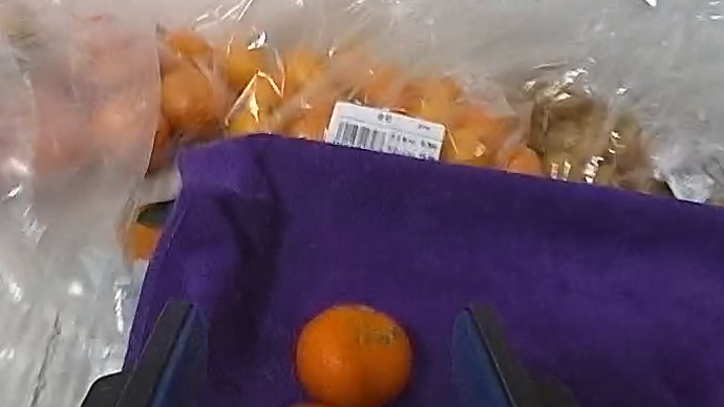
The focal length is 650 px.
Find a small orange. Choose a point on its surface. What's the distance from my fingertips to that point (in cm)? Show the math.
Where the fingertips would meet: at (328, 321), depth ≈ 13.1 cm
Small orange: at (354, 351), depth ≈ 21.2 cm
Forward = object depth − fingertip depth = 21.2 − 13.1 = 8.1 cm
Right of the fingertips ≈ 0.9 cm
Down from the fingertips ≈ 3.3 cm
Total distance = √(forward² + right² + down²) = √(8.1² + 0.9² + 3.3²) = 8.8 cm
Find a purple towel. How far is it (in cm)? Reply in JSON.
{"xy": [634, 299], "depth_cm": 28.3}
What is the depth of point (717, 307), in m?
0.28
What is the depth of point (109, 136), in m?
0.27
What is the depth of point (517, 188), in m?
0.29
